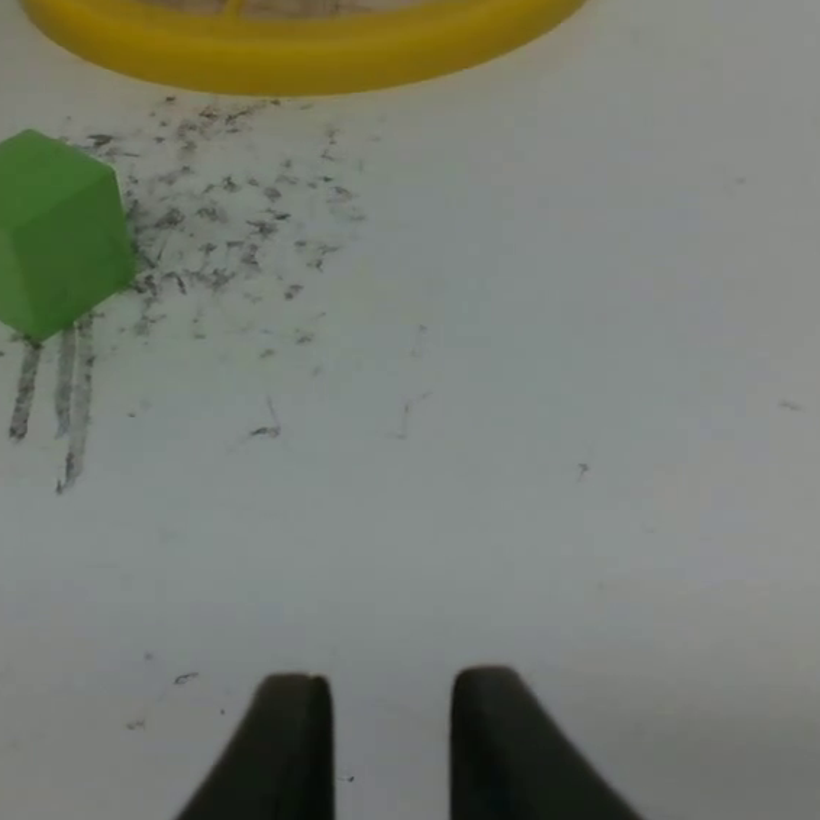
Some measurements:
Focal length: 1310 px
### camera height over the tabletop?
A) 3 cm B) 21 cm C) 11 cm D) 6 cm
B

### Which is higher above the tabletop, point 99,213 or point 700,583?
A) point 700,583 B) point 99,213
B

